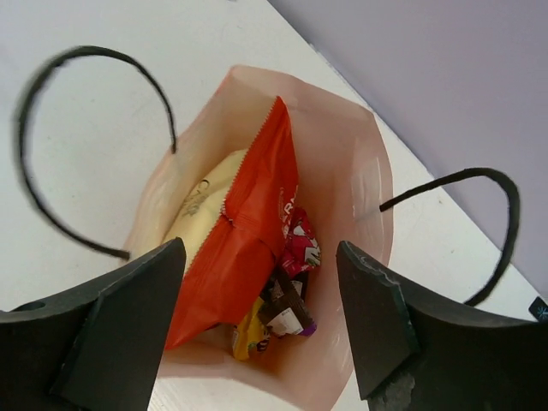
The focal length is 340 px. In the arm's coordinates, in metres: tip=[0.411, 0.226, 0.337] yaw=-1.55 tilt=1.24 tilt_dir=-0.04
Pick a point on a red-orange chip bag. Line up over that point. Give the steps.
Red-orange chip bag: pixel (229, 270)
Spot straight below the gripper: (243, 277)
Offset right in the image ~ -0.010 m
Offset up in the image ~ 0.003 m
Image right, in the arm's axes = (cos(yaw), sin(yaw)) = (cos(-1.55), sin(-1.55)) = (0.021, -1.000)
Image up, in the arm's axes = (-sin(yaw), cos(yaw)) = (1.000, 0.021)
Move = offset right * image right + offset up * image up = -0.010 * (0.021, -1.000) + 0.003 * (1.000, 0.021) = (0.003, 0.010) m
Target = tip + move = (0.411, 0.226) + (0.003, 0.010) = (0.414, 0.236) m
Length of the move = sqrt(0.003**2 + 0.010**2) = 0.010 m
Already lined up (within 0.02 m)? 0.010 < 0.02, so yes
